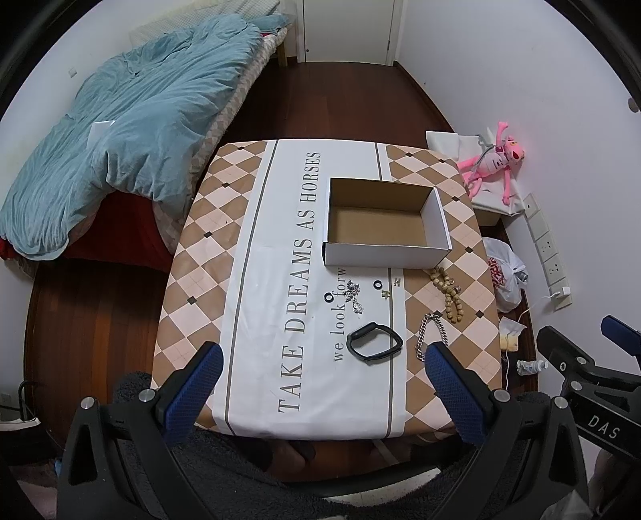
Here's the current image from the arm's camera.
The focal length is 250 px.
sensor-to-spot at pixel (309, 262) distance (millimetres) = 382
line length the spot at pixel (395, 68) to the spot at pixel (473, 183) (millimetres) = 1937
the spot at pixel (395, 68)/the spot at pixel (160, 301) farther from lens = spot at pixel (395, 68)
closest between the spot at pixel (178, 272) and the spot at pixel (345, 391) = spot at pixel (345, 391)
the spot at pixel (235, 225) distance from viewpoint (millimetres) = 410
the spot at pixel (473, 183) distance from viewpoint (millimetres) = 796
